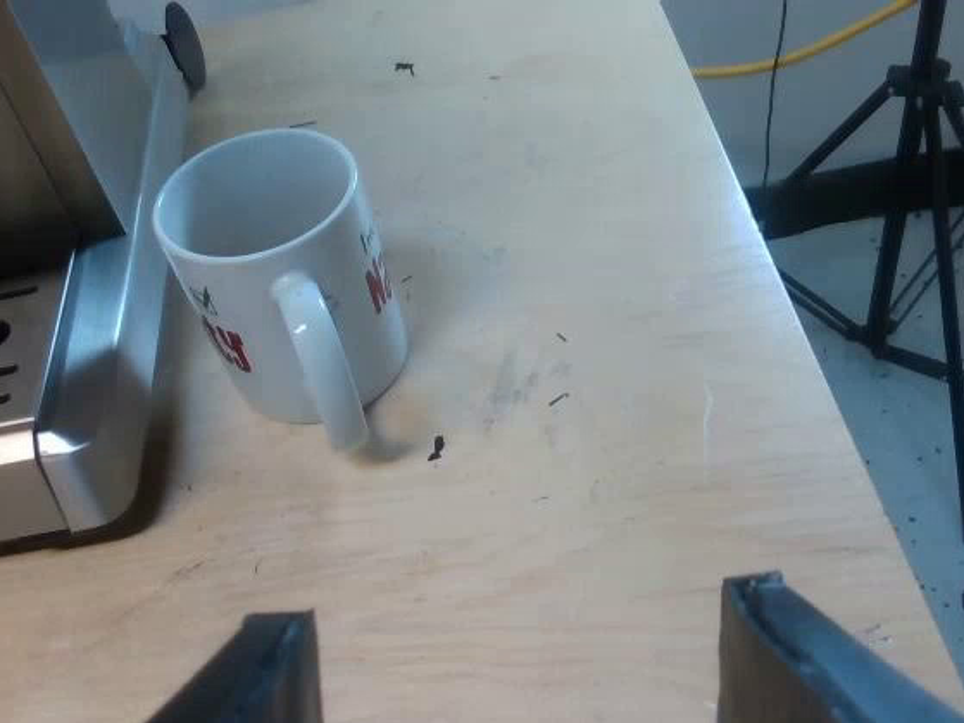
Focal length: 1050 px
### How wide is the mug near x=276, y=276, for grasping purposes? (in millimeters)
76 millimeters.

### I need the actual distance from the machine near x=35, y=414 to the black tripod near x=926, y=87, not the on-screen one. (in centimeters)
99.3 centimeters.

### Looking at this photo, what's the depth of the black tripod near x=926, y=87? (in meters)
1.097 meters.

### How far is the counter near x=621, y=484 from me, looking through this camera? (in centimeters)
41.8 centimeters.

